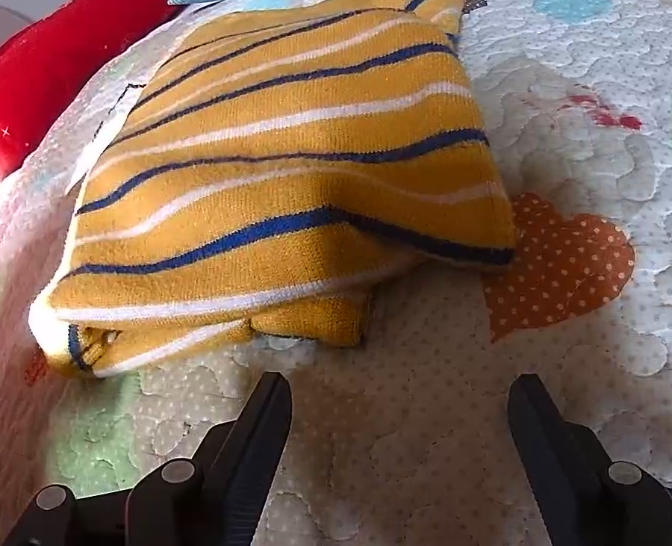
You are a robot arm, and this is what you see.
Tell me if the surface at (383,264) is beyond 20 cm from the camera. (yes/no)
no
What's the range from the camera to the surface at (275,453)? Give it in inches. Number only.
4
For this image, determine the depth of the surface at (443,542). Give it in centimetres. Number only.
11
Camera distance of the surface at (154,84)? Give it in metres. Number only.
0.25
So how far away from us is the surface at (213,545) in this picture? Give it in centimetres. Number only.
7
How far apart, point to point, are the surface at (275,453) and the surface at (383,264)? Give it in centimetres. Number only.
7
